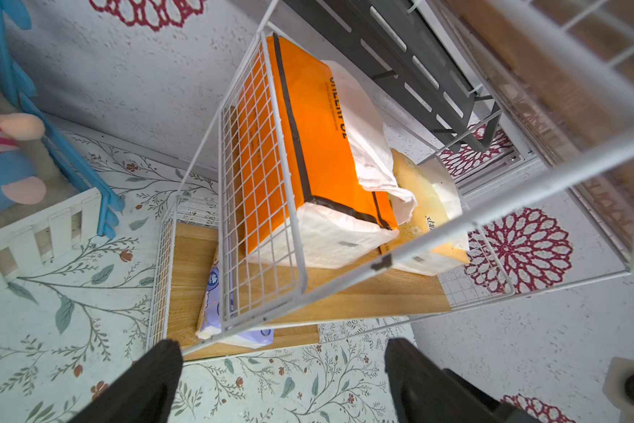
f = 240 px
Input: how far forward along the gripper's pointing direction is the crib at pixel (9,253) relative to the finger tips
(in centimetres)
Output: It's 12.5 centimeters.
